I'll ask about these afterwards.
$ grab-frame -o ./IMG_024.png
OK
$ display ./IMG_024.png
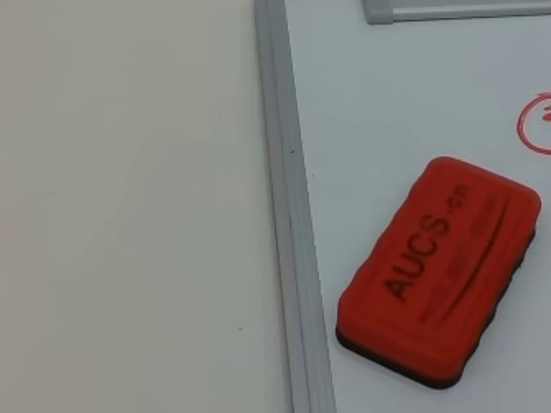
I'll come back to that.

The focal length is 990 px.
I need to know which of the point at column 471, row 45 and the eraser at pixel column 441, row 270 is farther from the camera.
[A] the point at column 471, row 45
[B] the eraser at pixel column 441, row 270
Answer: [A] the point at column 471, row 45
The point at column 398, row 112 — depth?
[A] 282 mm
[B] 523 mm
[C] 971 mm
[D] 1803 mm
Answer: [B] 523 mm
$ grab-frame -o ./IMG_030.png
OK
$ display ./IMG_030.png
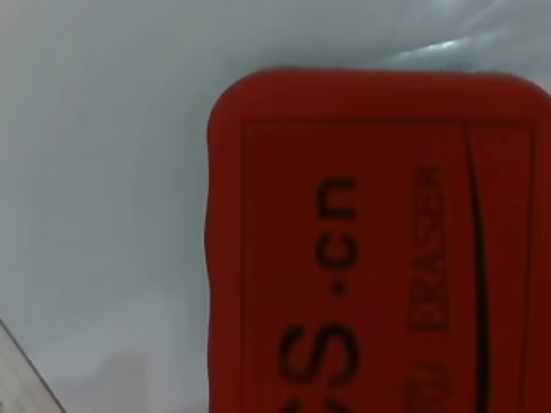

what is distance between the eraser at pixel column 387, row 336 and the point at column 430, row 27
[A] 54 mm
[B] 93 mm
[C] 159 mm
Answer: [A] 54 mm
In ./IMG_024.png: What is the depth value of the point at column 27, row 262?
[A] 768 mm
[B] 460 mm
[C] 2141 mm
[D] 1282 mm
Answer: [B] 460 mm
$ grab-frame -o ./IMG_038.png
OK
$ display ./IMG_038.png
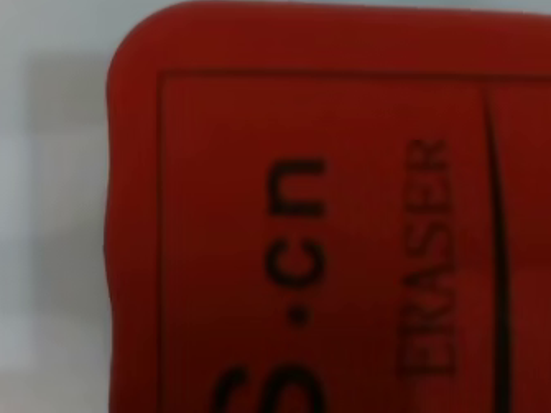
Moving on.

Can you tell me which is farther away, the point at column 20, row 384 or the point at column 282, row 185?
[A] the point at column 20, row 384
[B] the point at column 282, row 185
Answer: [A] the point at column 20, row 384
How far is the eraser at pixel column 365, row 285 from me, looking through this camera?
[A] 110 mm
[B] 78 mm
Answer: [A] 110 mm
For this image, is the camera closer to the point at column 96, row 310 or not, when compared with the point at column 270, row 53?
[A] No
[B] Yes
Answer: [A] No
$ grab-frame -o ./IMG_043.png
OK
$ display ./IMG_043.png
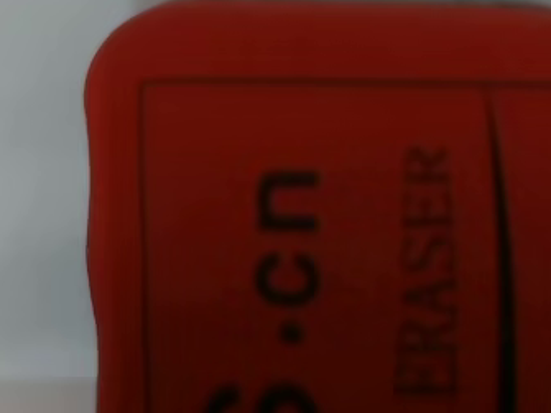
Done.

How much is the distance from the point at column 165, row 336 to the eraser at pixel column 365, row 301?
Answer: 22 mm
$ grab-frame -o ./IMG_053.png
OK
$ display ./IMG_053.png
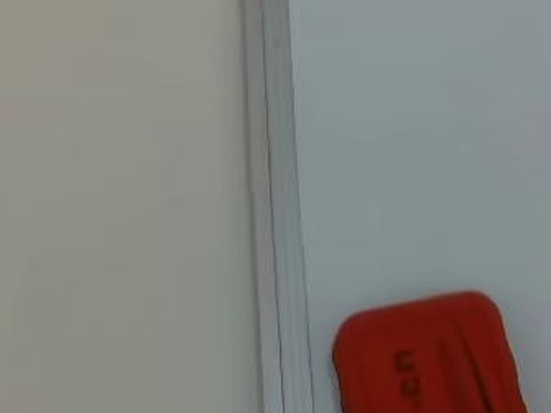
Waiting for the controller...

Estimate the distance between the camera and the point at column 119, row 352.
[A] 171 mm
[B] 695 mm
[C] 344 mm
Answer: [C] 344 mm
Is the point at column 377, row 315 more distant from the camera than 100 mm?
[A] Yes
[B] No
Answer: [A] Yes
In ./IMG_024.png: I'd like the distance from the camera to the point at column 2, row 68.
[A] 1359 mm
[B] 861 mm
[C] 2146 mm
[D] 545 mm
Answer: [D] 545 mm
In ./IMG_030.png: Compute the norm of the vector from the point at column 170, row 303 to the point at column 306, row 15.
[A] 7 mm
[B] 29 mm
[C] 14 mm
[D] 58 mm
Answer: [D] 58 mm
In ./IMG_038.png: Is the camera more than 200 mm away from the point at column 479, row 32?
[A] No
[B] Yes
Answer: [A] No
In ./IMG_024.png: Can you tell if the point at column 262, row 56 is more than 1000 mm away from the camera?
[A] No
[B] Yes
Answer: [A] No
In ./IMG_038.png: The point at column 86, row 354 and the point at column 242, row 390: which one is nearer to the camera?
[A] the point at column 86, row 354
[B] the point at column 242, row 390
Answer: [B] the point at column 242, row 390
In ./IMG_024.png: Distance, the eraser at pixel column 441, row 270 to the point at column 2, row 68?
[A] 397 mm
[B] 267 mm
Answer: [B] 267 mm
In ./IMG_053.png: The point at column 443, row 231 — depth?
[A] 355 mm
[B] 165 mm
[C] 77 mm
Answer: [A] 355 mm
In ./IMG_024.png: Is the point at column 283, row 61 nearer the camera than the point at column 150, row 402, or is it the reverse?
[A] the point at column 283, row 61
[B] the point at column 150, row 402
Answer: [B] the point at column 150, row 402
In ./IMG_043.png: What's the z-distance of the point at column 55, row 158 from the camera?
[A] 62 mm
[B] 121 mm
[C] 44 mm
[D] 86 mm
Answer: [B] 121 mm
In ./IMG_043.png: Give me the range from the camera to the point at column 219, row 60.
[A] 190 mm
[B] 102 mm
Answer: [B] 102 mm
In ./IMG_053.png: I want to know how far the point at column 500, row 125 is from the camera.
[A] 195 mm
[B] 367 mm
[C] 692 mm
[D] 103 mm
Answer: [B] 367 mm
